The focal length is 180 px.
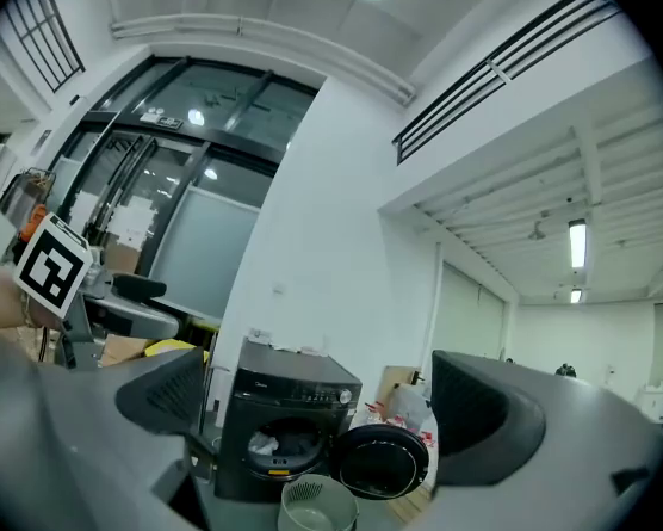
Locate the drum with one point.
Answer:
[268,444]

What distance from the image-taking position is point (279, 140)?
2003mm

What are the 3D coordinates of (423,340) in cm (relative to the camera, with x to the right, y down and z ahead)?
(122.7, 97.4, 216.5)

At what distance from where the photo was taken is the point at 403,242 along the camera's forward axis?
2.18 m

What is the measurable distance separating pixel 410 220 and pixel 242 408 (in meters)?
2.43

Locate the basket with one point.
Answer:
(315, 513)

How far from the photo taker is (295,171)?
1700mm

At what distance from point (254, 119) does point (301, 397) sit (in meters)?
2.98

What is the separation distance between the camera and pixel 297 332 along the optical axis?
151.8 centimetres

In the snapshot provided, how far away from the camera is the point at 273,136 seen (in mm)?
1977

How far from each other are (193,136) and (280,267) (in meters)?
1.92

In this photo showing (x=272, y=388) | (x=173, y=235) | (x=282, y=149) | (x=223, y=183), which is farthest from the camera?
(x=282, y=149)

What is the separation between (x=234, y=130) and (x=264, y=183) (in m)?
0.89

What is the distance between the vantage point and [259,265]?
57.37 inches

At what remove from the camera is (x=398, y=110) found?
8.846ft

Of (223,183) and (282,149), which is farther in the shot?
(282,149)

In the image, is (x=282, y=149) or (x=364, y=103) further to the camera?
(x=364, y=103)

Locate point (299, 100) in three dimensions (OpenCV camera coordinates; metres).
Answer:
(-0.435, -2.642, 2.262)

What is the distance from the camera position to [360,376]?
5.647 ft
